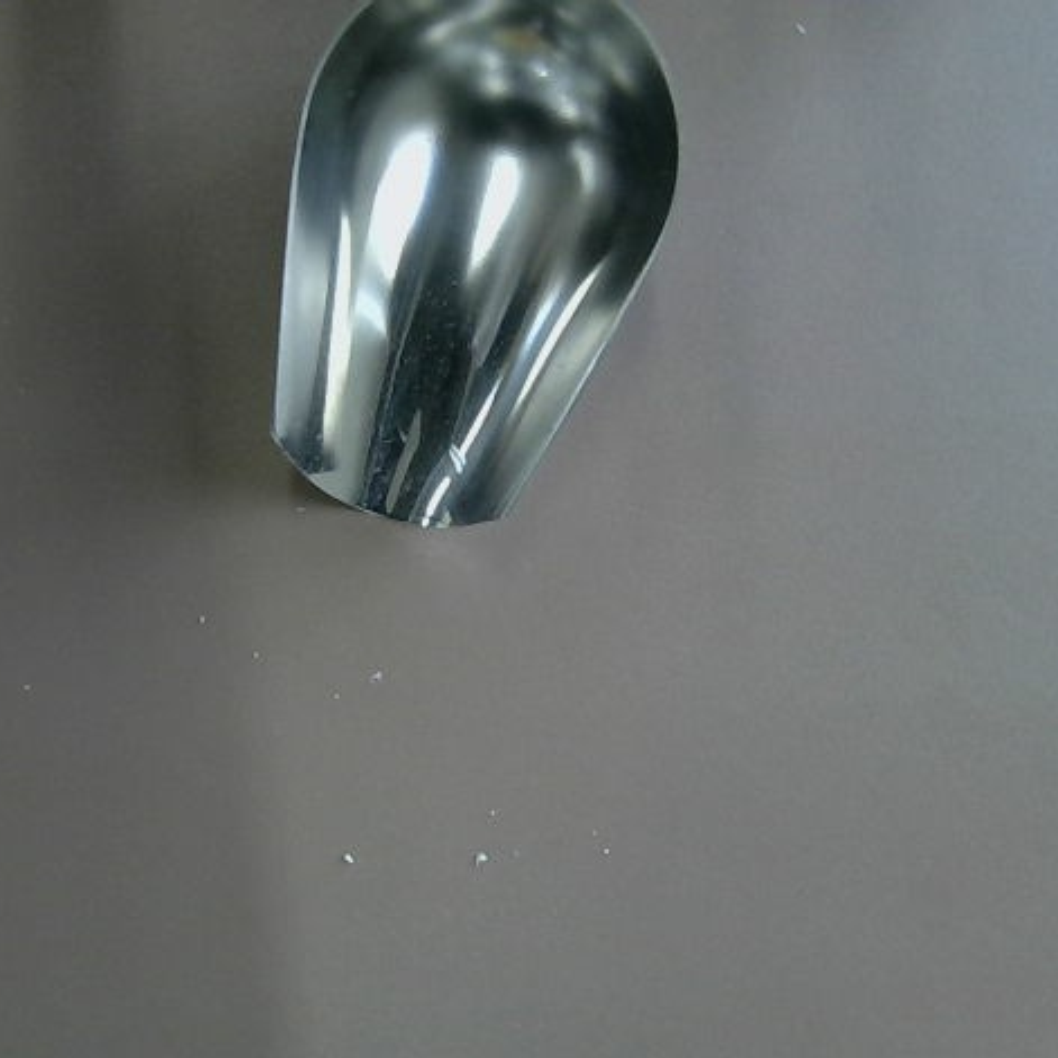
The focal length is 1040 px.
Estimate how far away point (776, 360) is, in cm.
30.9
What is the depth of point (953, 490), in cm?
31.5
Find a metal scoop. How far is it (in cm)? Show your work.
Location: (484, 180)
Edge pixels: (289, 242), (640, 274)
Span in pixels = √((640 − 289)² + (274 − 242)²) = 352 px
Real span ≈ 9.3 cm
Distance from the camera = focal length × real span / span in pixels = 1040 × 9.3 / 352 = 27.5 cm
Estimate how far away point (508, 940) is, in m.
0.32
